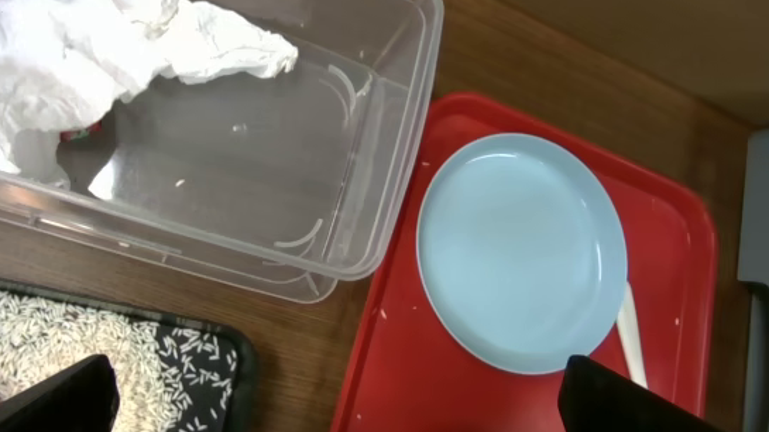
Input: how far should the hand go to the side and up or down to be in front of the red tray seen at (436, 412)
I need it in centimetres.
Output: right by 6.8, down by 20.0
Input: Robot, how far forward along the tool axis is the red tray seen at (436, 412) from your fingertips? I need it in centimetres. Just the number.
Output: 16.4
